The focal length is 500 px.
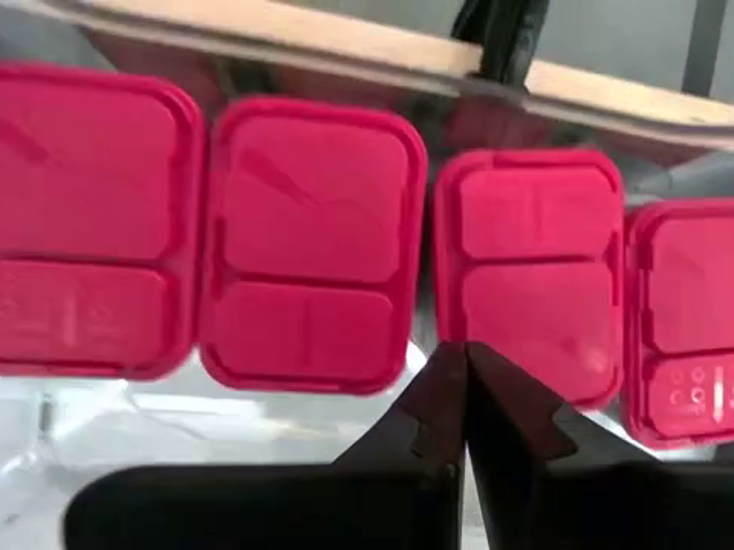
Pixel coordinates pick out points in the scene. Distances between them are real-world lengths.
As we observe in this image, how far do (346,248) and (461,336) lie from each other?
3.5 centimetres

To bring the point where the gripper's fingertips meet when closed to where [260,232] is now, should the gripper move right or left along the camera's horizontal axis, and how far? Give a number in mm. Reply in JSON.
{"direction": "left", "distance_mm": 45}

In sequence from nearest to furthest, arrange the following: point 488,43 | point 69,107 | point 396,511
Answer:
1. point 396,511
2. point 69,107
3. point 488,43

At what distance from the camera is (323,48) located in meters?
0.180

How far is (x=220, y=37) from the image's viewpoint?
176 mm

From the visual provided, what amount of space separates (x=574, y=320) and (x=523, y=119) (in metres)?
0.086

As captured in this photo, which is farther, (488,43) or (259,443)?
(259,443)

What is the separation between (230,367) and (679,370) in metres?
0.114

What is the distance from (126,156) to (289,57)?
84 mm

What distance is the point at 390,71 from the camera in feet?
0.583

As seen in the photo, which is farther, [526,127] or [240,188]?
[526,127]

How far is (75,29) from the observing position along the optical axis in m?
0.175

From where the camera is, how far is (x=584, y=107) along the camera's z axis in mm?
175

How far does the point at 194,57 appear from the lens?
0.571ft

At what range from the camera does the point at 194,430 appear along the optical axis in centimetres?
20.3

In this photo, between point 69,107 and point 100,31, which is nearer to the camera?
point 69,107

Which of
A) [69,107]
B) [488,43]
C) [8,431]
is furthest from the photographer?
[8,431]

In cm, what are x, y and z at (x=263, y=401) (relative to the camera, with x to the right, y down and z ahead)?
(-4.1, 5.1, 20.4)

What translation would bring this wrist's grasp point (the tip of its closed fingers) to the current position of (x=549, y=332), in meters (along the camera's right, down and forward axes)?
(0.024, -0.005, 0.012)

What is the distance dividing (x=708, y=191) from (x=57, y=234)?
22.1 cm

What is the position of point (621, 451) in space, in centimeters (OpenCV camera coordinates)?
(3.1, 2.2, 5.8)

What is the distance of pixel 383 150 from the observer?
11.4 centimetres

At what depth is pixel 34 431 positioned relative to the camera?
0.201 metres

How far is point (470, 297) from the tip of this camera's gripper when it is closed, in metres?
0.018

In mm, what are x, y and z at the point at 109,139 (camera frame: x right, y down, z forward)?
(-55, -29, 111)

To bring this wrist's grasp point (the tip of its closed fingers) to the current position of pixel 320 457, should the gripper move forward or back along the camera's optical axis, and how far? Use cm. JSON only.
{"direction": "forward", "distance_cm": 9.9}

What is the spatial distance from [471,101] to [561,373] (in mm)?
101
